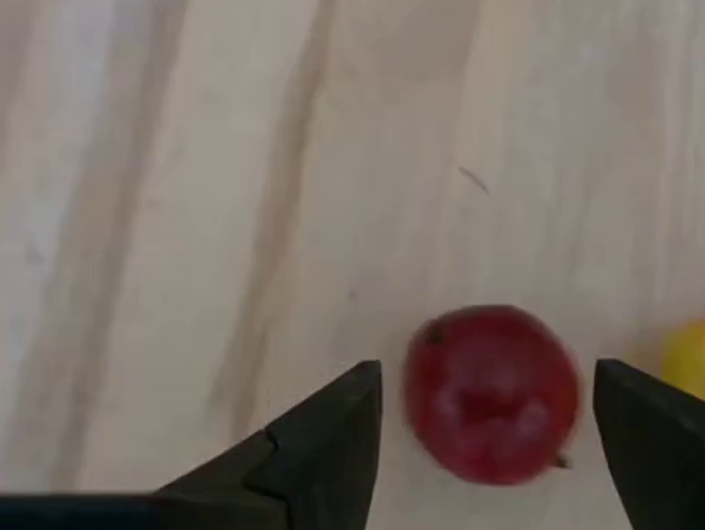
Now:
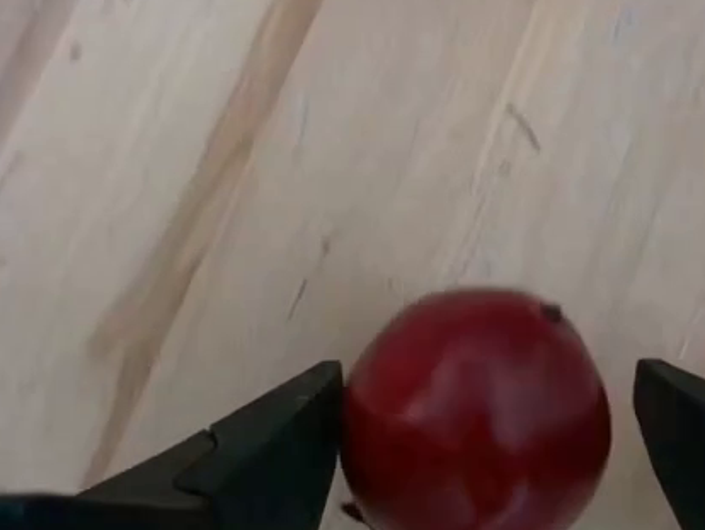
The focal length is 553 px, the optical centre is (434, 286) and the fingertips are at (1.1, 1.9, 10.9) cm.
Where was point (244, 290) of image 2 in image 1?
[304, 338]
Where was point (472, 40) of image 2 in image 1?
[424, 124]
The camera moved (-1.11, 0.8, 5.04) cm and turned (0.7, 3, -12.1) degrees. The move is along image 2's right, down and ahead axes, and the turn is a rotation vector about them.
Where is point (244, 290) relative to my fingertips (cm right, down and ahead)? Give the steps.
Same point in image 1: (304, 338)
Lens distortion: small
Corrected for the turn = (304, 338) rotated by (-0.7, -3, 12.1) degrees = (264, 314)
Disparity in y = 314 - 290 = 24 px
Pixels from centre = 314 - 286 = 28 px
Depth = (focal length · move down - pixels from centre · move ahead) / disparity = (553 · 0.8 - 28 · 5.04) / 24 = (442.4 - 141.12) / 24 = 301.28 / 24 = 12.6 cm
Right of the camera = (x - centre x) · depth / focal length = (244 - 434) · 12.6 / 553 = -4.3 cm
Down from the camera = (y - centre y) · depth / focal length = (290 - 286) · 12.6 / 553 = 0.1 cm
Offset = (right, down, depth) - fingertips = (-4.3, 0.1, 12.6) - (1.1, 1.9, 10.9) = (-5.4, -1.8, 1.7) cm
Between the fingers? no
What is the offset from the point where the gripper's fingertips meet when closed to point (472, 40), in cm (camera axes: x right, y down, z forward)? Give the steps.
Same point in image 1: (424, 124)
Lens distortion: small
Corrected for the turn = (424, 124) rotated by (-0.7, -3, 12.1) degrees = (429, 130)
Disparity in y = 130 - 40 = 90 px
Pixels from centre = 130 - 286 = -156 px
Depth = (focal length · move down - pixels from centre · move ahead) / disparity = (553 · 0.8 - (-156) · 5.04) / 90 = (442.4 - (-786.24)) / 90 = 1228.64 / 90 = 13.7 cm
Right of the camera = (x - centre x) · depth / focal length = (472 - 434) · 13.7 / 553 = 0.9 cm
Down from the camera = (y - centre y) · depth / focal length = (40 - 286) · 13.7 / 553 = -6.1 cm
Offset = (right, down, depth) - fingertips = (0.9, -6.1, 13.7) - (1.1, 1.9, 10.9) = (-0.2, -8.0, 2.8) cm
Between the fingers? no
